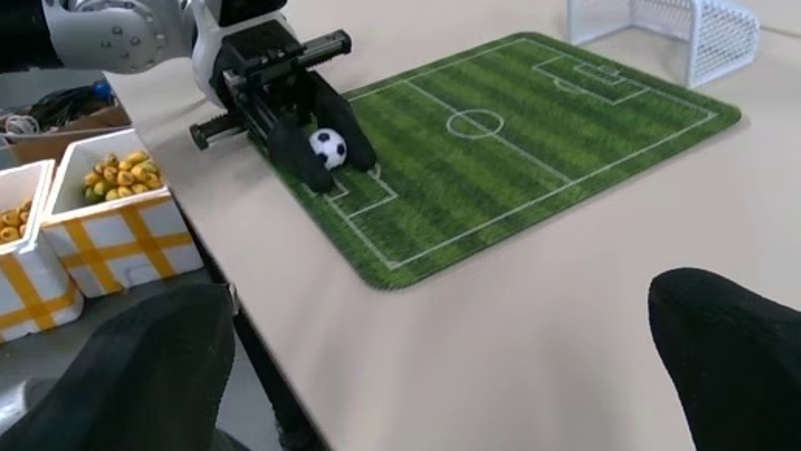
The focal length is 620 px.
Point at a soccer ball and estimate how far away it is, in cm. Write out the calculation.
Location: (327, 141)
Opposite edges: (317, 130), (342, 163)
Size in pixels = √((342 − 317)² + (163 − 130)²) = 41 px
True size ≈ 2.3 cm
Depth = focal length × true size / size in pixels = 620 × 2.3 / 41 = 34.8 cm
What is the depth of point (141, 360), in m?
0.073
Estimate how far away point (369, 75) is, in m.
0.446
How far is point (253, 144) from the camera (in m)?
0.382
